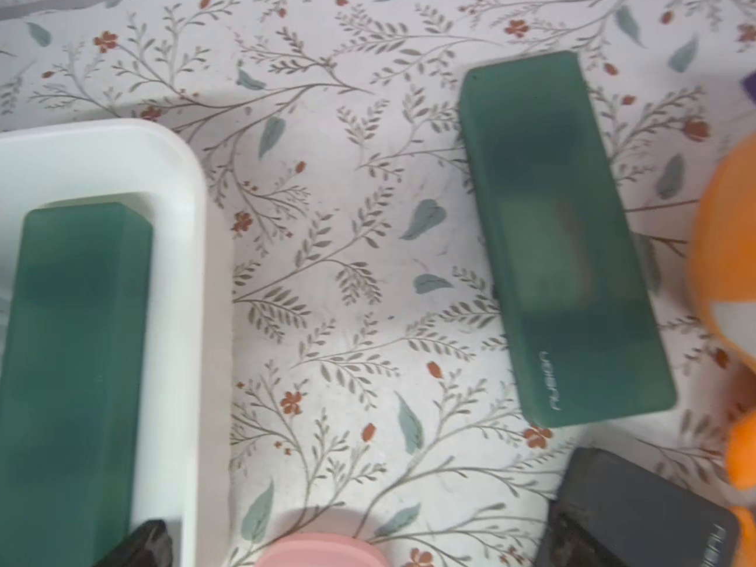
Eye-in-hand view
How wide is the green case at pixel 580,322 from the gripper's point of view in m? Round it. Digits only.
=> 0.07
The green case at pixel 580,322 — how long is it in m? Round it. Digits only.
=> 0.20
